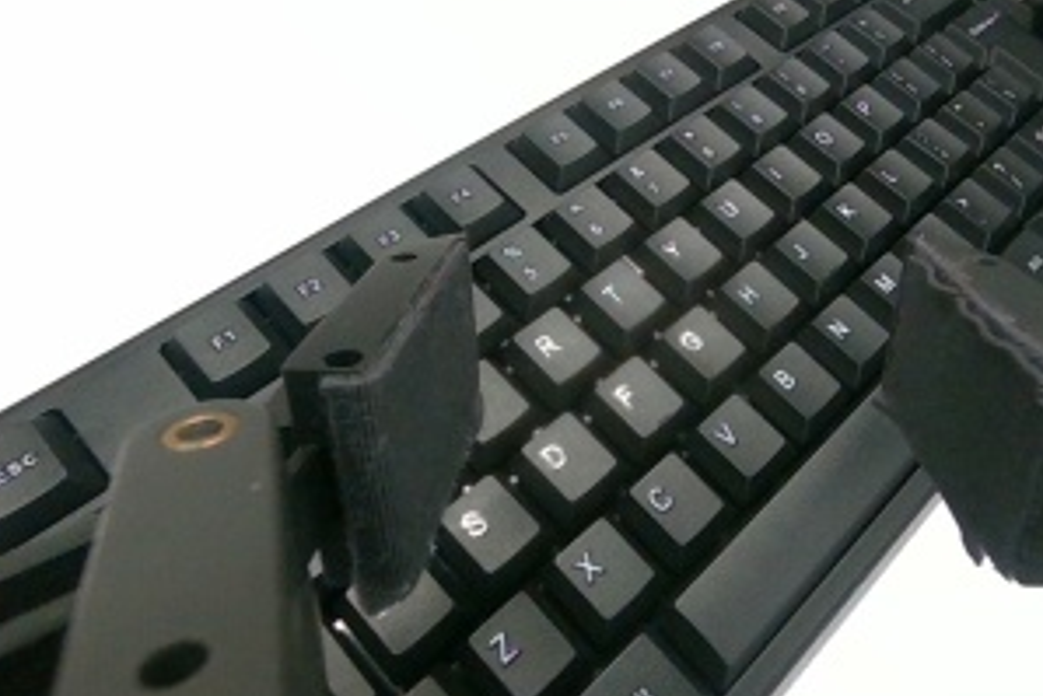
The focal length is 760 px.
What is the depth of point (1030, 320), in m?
0.09
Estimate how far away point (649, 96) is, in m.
0.19
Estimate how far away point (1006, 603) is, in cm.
16.0
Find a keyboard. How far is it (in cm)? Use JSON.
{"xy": [925, 82], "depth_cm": 20.9}
